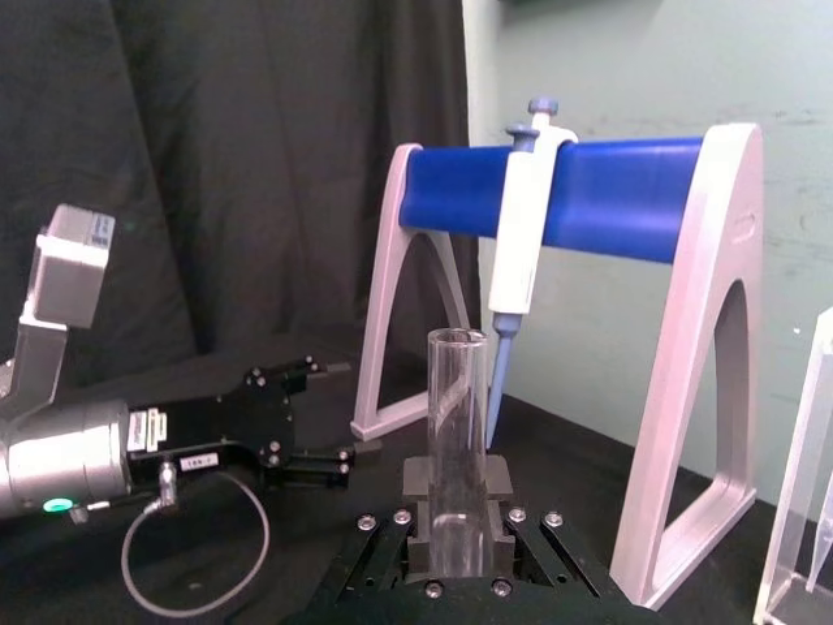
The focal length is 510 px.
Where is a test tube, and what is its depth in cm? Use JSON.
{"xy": [461, 539], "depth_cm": 14.3}
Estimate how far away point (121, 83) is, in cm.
60.5
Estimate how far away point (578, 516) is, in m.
0.40
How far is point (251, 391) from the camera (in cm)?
35.1
